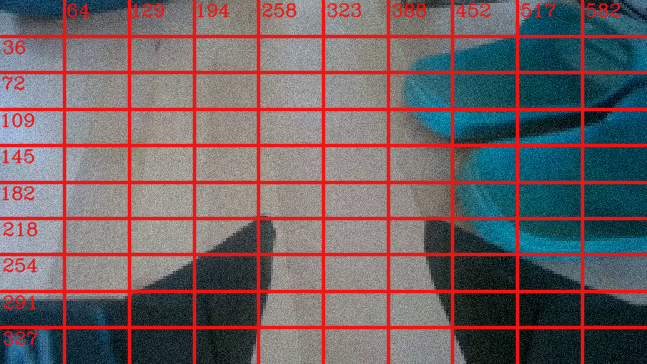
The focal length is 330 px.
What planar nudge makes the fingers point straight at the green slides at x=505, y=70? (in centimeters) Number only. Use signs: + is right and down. [+13.8, -4.8]
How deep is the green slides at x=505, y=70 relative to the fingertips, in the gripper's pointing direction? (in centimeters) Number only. 18.9
